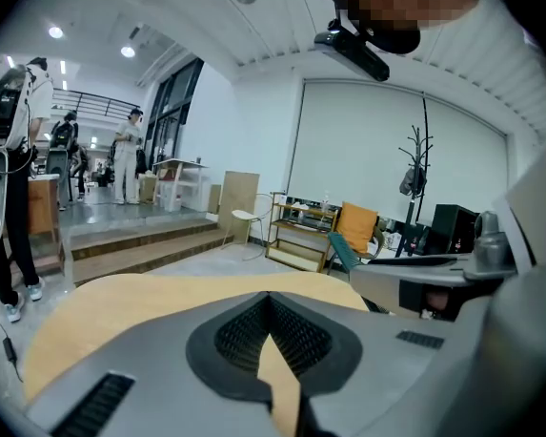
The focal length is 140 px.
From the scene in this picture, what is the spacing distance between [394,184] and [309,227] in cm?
118.8

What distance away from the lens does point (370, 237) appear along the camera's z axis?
134.2 centimetres

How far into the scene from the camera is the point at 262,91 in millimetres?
1802

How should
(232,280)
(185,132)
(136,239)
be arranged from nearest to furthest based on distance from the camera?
1. (232,280)
2. (136,239)
3. (185,132)

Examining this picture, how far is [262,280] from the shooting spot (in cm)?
49.7

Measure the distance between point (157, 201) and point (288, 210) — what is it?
2288 millimetres

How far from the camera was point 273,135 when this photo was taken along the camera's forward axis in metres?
1.811

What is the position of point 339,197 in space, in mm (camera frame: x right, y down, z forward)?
(845, -262, 1739)

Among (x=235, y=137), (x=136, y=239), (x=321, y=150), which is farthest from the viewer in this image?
(x=235, y=137)

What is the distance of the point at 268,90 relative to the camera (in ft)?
5.792

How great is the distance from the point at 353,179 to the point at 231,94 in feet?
7.976

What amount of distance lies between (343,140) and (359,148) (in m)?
0.228

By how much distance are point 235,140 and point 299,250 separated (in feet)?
6.129

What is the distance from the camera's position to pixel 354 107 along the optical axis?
151.9 cm

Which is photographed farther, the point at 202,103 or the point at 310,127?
the point at 202,103

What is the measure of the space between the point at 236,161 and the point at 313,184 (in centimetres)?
118.4

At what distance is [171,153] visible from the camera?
3169 millimetres

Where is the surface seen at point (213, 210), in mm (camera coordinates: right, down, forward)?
(-964, -136, 2250)

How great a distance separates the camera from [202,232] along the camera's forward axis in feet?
6.072

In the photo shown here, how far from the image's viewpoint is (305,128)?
1824mm

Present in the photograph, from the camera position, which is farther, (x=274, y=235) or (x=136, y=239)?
(x=274, y=235)

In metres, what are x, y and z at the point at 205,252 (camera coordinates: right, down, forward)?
(-0.766, 0.383, 1.516)
